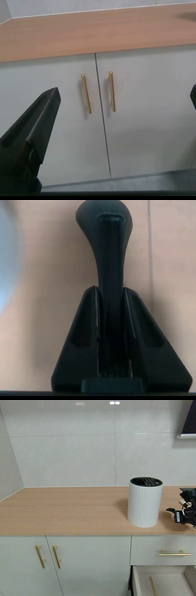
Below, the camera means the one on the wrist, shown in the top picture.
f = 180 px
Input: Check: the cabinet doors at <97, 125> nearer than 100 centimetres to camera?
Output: Yep
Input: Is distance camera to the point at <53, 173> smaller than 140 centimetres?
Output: Yep
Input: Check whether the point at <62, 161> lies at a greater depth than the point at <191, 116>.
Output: Yep
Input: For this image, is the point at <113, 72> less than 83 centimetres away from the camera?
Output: Yep
